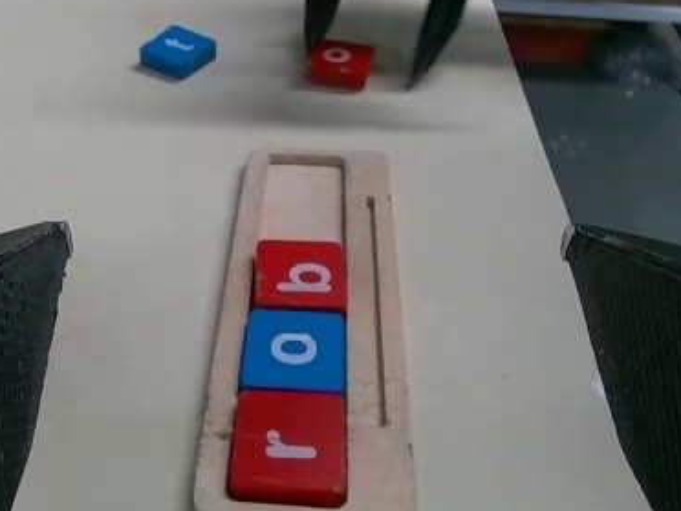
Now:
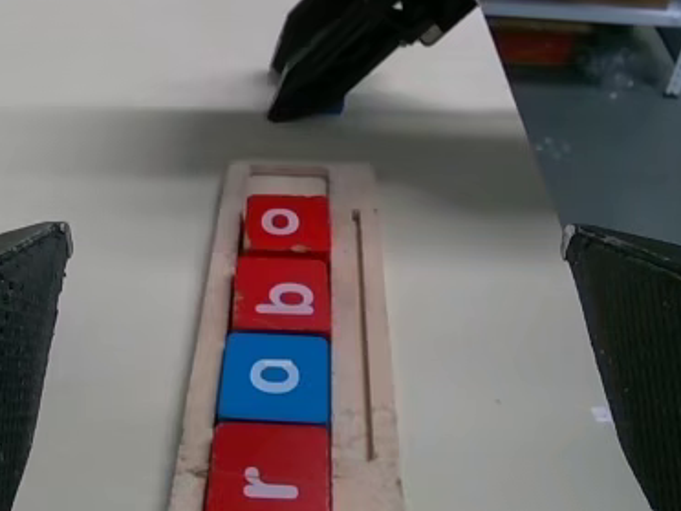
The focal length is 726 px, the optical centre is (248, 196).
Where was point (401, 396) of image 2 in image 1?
[413, 369]
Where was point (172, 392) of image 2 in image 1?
[198, 364]
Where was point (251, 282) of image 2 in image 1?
[272, 263]
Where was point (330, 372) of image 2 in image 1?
[346, 346]
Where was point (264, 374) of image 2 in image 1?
[284, 347]
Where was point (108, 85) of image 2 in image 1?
[134, 78]
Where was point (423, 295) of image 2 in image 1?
[434, 277]
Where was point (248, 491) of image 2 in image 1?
[269, 452]
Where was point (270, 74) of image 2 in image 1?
[288, 69]
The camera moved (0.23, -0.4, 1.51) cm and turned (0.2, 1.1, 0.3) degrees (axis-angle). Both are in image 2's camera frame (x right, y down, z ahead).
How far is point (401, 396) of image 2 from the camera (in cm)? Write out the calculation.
Match in image 1: (413, 369)
Lens distortion: small
Without the rotation = (413, 369) rotated by (-0.2, -1.1, -0.3) degrees = (399, 370)
Disparity in y = 370 − 396 = -26 px
Pixels from centre = 370 − 196 = 174 px
Depth = (focal length × move down − pixels from centre × move ahead) ÷ disparity = (726 × (-0.4) − 174 × 1.51) ÷ (-26) = (-290.4 − 262.74) ÷ (-26) = -553.14 ÷ (-26) = 21.3 cm
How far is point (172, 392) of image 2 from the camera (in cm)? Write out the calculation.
Match in image 1: (198, 364)
Lens distortion: small
Without the rotation = (198, 364) rotated by (-0.2, -1.1, -0.3) degrees = (185, 367)
Disparity in y = 367 − 392 = -25 px
Pixels from centre = 367 − 196 = 171 px
Depth = (focal length × move down − pixels from centre × move ahead) ÷ disparity = (726 × (-0.4) − 171 × 1.51) ÷ (-25) = (-290.4 − 258.21) ÷ (-25) = -548.61 ÷ (-25) = 21.9 cm
